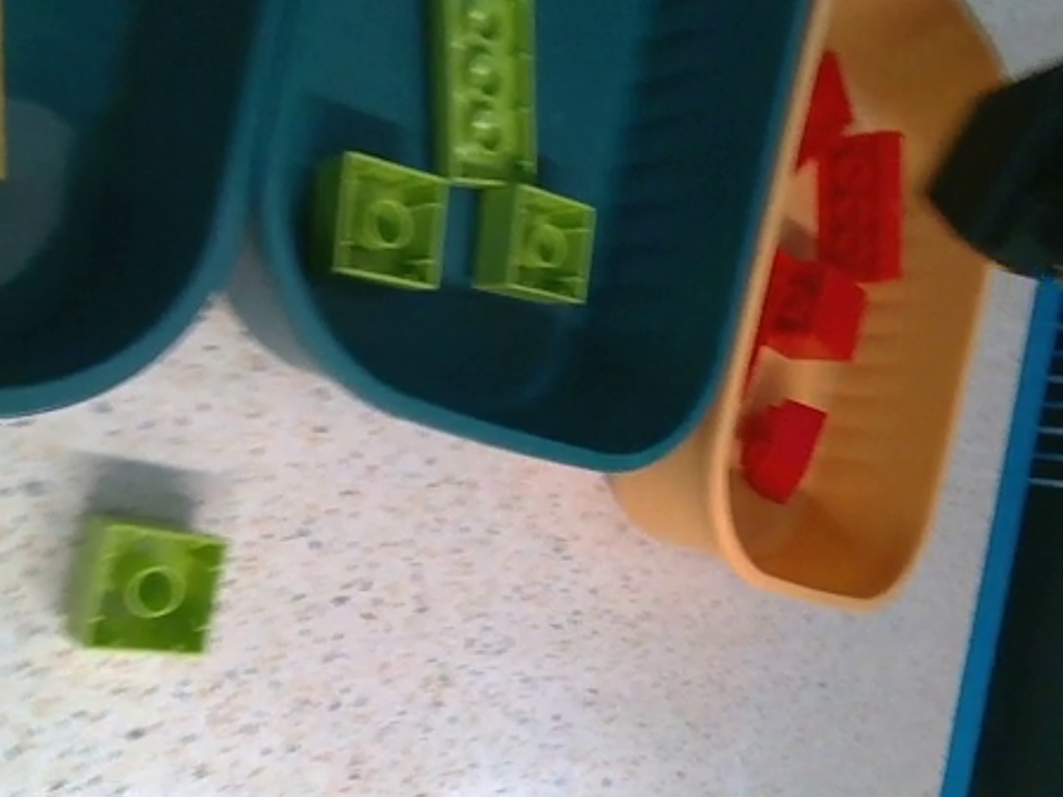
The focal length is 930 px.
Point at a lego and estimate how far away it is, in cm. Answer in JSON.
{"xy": [379, 209], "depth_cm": 25.7}
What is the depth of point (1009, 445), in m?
0.63
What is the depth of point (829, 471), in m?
0.43
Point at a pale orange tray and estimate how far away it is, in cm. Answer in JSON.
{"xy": [917, 55], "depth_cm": 38.5}
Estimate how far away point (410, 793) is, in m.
0.32
